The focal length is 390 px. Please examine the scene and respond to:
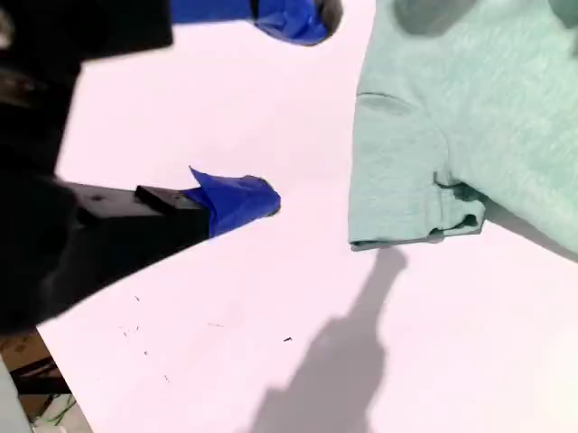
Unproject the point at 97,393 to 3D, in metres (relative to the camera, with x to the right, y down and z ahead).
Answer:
(-0.144, 0.140, 0.272)

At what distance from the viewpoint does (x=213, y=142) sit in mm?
261

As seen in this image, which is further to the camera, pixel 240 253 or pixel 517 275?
pixel 240 253

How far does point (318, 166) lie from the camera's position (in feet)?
0.686

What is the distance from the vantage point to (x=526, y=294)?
144 mm

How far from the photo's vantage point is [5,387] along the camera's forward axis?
354mm

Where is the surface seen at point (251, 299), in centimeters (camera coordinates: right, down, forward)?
(-3.2, 5.5, 21.5)

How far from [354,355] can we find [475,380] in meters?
0.050

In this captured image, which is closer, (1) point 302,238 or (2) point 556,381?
(2) point 556,381

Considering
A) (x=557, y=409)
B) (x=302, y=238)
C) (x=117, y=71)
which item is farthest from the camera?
(x=117, y=71)

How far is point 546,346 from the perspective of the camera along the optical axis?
0.454ft

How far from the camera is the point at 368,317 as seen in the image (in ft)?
0.578

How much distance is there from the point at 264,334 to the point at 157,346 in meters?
0.087

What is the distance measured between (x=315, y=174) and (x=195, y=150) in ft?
0.345

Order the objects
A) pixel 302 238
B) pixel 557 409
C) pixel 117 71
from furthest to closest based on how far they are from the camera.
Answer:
1. pixel 117 71
2. pixel 302 238
3. pixel 557 409

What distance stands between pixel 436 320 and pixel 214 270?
5.26 inches

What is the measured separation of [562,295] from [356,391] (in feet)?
0.305

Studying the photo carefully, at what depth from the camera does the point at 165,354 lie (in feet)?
0.798

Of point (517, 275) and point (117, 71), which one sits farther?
point (117, 71)

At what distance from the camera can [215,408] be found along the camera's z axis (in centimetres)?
21.4

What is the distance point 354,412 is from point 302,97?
0.178m

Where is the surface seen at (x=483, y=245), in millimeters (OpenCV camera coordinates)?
(69, 16, 155)

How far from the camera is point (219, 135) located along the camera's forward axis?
0.849 ft
